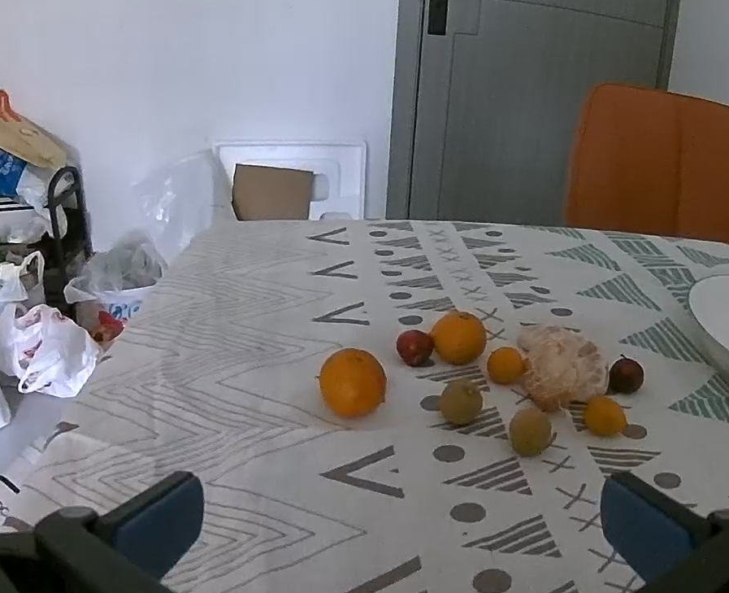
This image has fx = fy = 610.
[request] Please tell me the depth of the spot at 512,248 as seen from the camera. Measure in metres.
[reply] around 0.62 m
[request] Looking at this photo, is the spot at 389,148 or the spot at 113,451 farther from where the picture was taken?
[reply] the spot at 389,148
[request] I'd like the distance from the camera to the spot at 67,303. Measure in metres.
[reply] around 1.72 m
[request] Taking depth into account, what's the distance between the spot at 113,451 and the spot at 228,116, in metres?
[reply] around 1.63 m
